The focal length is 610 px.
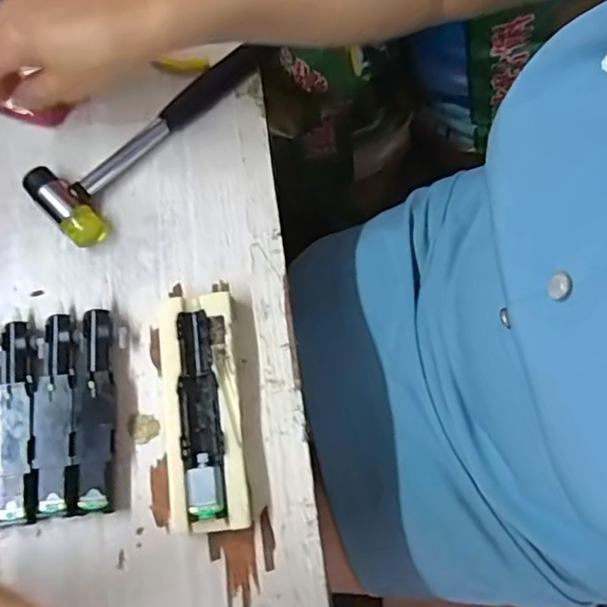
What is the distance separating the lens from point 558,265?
27.6cm

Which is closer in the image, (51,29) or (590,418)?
(590,418)

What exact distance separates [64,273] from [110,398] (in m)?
0.10

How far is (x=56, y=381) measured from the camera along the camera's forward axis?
0.37m

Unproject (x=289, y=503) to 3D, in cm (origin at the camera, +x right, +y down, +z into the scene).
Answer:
(-0.9, 11.9, 37.2)

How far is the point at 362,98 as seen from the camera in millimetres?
767

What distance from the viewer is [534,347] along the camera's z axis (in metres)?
0.28

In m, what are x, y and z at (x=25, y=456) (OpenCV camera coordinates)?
(-0.164, 0.090, 0.355)

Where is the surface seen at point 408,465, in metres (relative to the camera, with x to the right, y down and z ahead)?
(0.078, 0.121, 0.473)

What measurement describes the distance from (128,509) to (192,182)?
218 millimetres

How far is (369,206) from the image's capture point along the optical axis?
113.3 centimetres

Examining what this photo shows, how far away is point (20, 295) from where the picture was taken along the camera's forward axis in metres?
0.40

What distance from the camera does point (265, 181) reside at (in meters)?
0.43

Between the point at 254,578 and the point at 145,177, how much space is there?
0.27m

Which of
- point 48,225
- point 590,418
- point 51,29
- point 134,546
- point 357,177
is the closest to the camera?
point 590,418

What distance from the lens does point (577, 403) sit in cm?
26.1

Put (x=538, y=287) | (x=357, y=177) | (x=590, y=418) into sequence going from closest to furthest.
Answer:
(x=590, y=418), (x=538, y=287), (x=357, y=177)

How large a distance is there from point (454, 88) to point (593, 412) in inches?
28.74

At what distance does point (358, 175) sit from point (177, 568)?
0.78m

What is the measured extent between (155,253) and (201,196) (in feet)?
0.17

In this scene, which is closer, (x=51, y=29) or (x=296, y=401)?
(x=51, y=29)

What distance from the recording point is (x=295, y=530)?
0.37m
